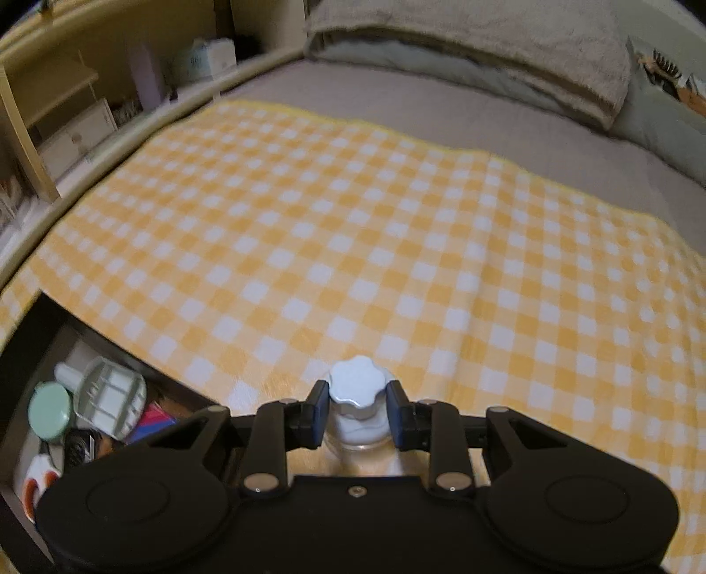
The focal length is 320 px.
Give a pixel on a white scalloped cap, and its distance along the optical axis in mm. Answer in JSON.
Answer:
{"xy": [357, 389], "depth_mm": 130}

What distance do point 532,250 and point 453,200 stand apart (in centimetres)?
9.9

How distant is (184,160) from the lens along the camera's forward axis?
0.37 metres

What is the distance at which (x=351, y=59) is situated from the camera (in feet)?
1.98

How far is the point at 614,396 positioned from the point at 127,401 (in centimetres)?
36.0

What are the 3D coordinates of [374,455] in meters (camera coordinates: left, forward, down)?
(-0.009, 0.186, 0.092)

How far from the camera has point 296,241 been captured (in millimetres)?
293

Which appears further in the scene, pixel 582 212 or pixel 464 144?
pixel 464 144

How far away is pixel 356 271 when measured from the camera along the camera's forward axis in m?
0.28

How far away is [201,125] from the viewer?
41.7 cm

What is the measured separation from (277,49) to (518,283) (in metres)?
0.85

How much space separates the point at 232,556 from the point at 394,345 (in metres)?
0.21

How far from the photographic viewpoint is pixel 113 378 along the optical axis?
0.595ft

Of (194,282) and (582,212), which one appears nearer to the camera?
(194,282)

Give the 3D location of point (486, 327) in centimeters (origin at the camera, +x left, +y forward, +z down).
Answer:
(-9.9, 24.4, 1.8)

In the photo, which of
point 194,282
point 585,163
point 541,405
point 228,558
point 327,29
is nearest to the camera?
point 228,558

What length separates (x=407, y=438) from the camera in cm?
9.4

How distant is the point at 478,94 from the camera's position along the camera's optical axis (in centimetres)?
54.5
